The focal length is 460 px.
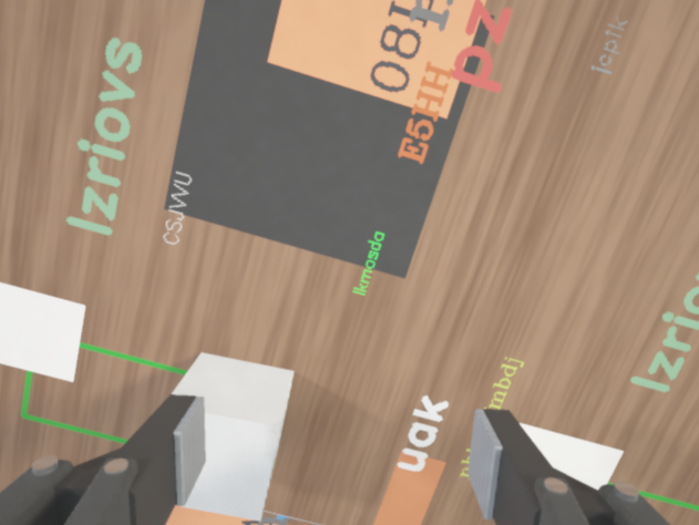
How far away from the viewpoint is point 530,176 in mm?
175

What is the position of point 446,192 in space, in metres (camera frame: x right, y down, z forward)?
(0.038, -0.027, 0.177)

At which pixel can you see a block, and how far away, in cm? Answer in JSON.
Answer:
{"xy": [237, 432], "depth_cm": 15.8}

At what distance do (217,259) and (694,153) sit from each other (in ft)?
0.618

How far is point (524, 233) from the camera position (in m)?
0.181

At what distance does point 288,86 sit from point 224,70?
24mm

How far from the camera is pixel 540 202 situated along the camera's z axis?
0.178m

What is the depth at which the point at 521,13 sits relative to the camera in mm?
161

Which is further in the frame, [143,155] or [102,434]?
[102,434]

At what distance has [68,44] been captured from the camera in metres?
0.164

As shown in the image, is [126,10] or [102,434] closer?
[126,10]

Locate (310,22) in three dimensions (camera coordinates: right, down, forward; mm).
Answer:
(-14, -85, 162)

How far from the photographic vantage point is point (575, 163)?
17.4cm

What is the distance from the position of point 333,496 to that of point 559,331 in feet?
0.414

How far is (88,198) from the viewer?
0.584 feet

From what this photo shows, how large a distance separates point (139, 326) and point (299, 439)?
0.280ft

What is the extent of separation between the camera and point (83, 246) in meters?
0.183
